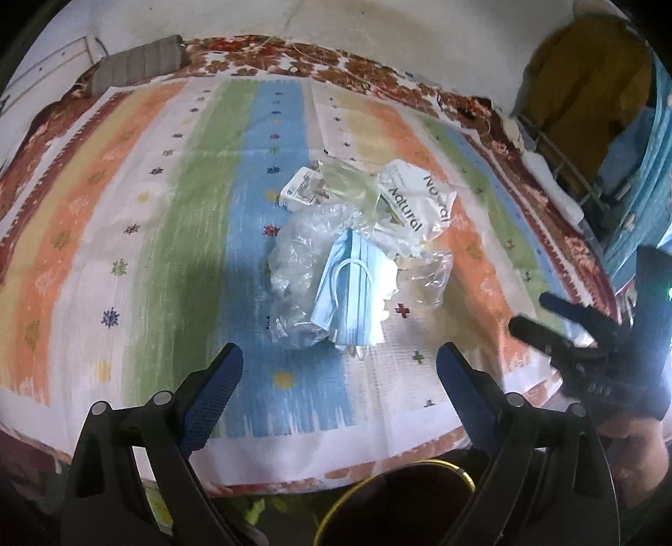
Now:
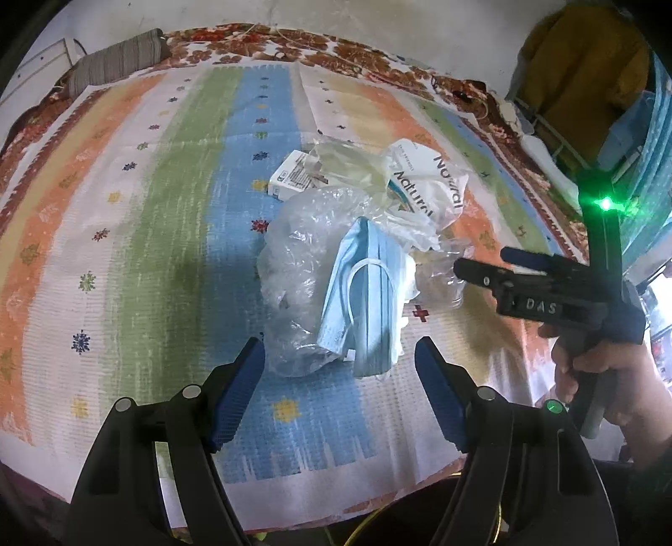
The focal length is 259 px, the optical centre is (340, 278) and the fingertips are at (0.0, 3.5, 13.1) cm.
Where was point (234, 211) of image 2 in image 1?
[250, 217]
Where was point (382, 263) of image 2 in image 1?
[362, 263]
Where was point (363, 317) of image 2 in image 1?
[345, 305]
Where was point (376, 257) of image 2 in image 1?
[358, 258]
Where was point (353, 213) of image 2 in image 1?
[345, 224]
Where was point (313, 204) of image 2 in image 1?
[313, 216]
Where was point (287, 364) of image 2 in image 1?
[287, 338]
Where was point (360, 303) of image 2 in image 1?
[343, 293]
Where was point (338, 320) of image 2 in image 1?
[327, 305]
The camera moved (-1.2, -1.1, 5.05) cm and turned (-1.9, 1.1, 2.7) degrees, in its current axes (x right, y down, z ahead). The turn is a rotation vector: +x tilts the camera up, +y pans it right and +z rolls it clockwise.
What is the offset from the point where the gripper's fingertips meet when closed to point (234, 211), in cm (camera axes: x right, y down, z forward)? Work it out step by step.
Match in image 1: (250, 217)
Lens distortion: small
Corrected for the turn = (250, 217) rotated by (1.9, -1.1, -2.7) degrees = (241, 212)
Parallax in x = 241 − 234 = 7 px, too small to triangulate
Depth ≈ 25.2 cm
Right of the camera ≈ -11.2 cm
Down from the camera ≈ -7.1 cm
Offset = (right, down, depth) − fingertips = (-11.2, -7.1, 25.2) − (0.0, 3.5, 13.1) = (-11.2, -10.6, 12.1) cm
Between the fingers? no
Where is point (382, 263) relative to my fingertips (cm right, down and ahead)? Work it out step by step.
Match in image 1: (362, 263)
Lens distortion: small
Corrected for the turn = (362, 263) rotated by (1.9, -1.1, -2.7) degrees = (356, 253)
Parallax in x = 356 − 382 = -26 px
Pixels from centre = 356 − 340 = 16 px
Depth = (focal length × move right − pixels from centre × move ahead) / parallax = (259 × (-1.2) − 16 × 5.05) / (-26) = (-310.8 − 80.8) / (-26) = -391.6 / (-26) = 15.1 cm
Right of the camera = (x − centre x) × depth / focal length = (382 − 340) × 15.1 / 259 = 2.4 cm
Down from the camera = (y − centre y) × depth / focal length = (263 − 278) × 15.1 / 259 = -0.9 cm
Offset = (right, down, depth) − fingertips = (2.4, -0.9, 15.1) − (0.0, 3.5, 13.1) = (2.4, -4.4, 2.0) cm
Between the fingers? no
